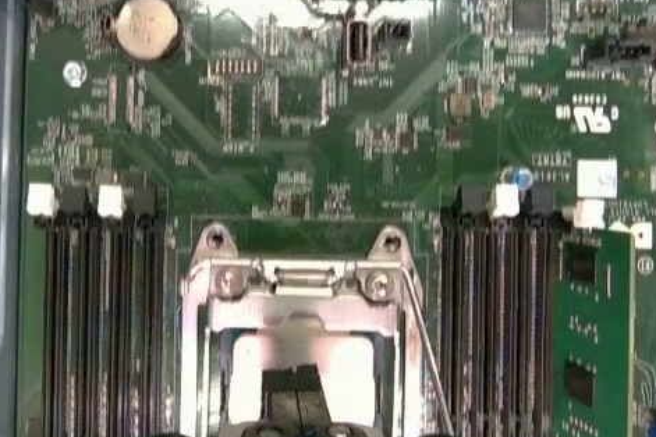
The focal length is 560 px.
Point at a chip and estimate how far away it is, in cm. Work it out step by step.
Position in the image: (528, 10)
Opposite edges: (511, 15), (546, 15)
Span in the image = 546 - 511 = 35 px
Actual span ≈ 1.1 cm
Depth = focal length · actual span / span in the image = 560 · 1.1 / 35 = 17.6 cm
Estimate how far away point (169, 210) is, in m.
0.176
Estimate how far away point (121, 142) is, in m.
0.177
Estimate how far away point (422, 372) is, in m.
0.172
